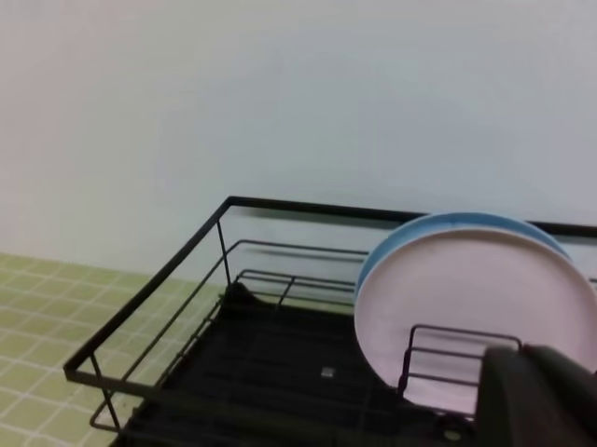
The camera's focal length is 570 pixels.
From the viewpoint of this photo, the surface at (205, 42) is 54.7 cm away.
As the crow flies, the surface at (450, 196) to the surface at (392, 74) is 13.3 cm.
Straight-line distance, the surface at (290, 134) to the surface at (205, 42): 11.9 cm.
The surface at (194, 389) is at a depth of 55.3 cm.
